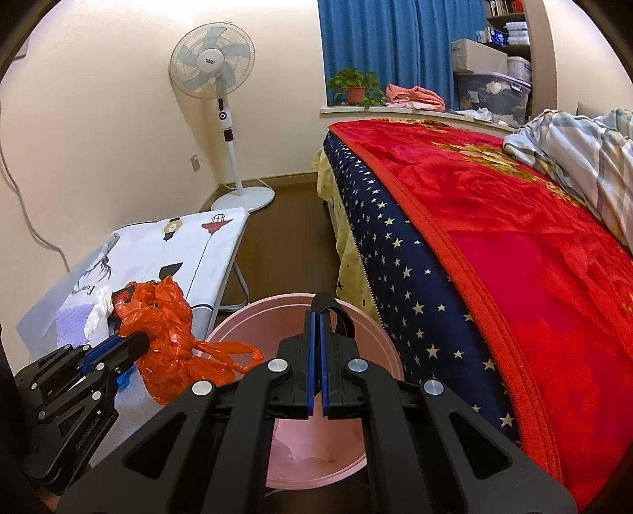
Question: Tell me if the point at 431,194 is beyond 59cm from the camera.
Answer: Nope.

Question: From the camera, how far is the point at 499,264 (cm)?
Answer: 16.1

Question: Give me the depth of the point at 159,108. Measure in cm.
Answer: 76.7

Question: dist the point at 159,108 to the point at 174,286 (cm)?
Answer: 109.2

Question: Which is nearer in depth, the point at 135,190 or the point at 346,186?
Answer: point at 346,186

